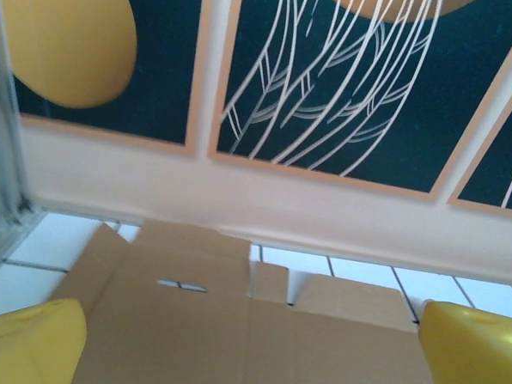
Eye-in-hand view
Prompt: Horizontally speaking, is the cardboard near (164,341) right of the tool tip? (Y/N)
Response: N.

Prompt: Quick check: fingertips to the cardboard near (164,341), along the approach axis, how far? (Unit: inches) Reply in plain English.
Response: Still 6.5 inches.

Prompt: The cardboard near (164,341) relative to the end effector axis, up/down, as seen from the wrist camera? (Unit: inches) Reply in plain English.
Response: Jog 8.2 inches down.

